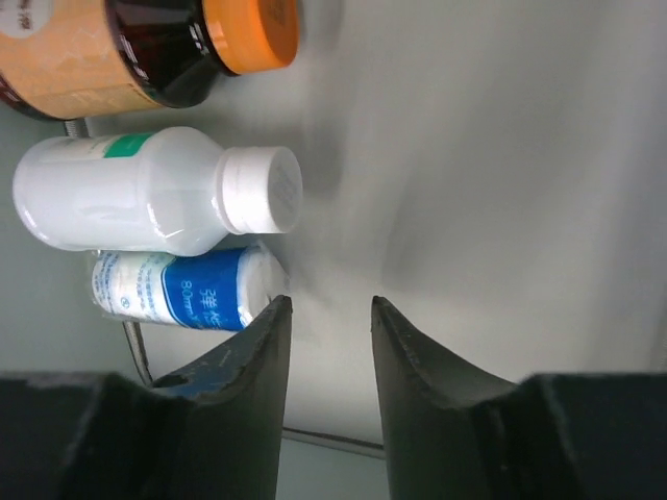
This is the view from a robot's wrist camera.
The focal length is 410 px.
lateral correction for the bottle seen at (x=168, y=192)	Left
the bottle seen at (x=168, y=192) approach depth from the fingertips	1.6 centimetres
